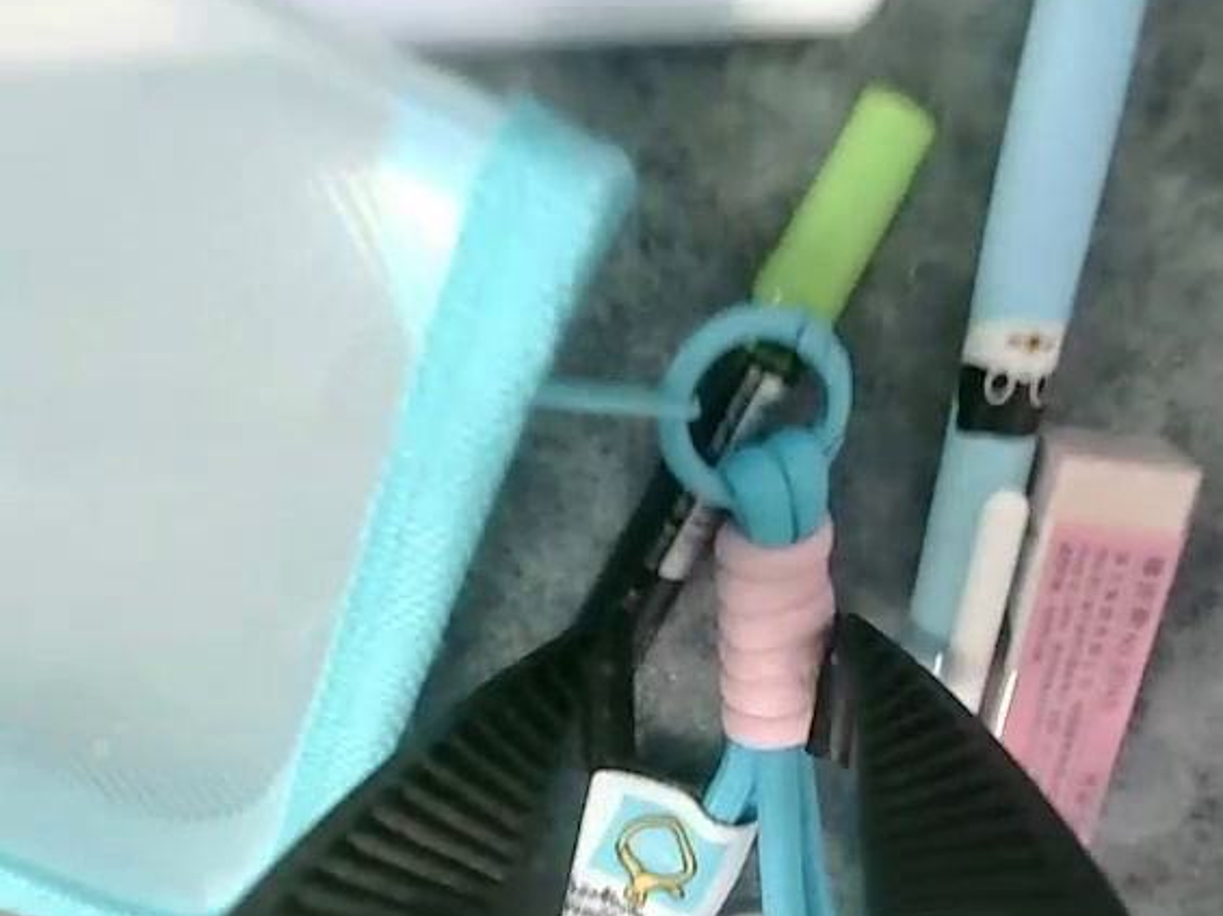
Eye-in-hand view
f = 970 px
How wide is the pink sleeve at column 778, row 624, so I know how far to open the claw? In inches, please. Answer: Approx. 0.6 in
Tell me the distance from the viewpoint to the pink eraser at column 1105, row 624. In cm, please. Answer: Approx. 12.4 cm
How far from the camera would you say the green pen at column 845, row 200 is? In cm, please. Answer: Approx. 11.4 cm
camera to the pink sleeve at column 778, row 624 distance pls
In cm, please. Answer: Approx. 12.1 cm
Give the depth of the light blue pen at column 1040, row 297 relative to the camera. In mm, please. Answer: Approx. 114 mm
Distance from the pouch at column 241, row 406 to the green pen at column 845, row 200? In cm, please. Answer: Approx. 8.0 cm
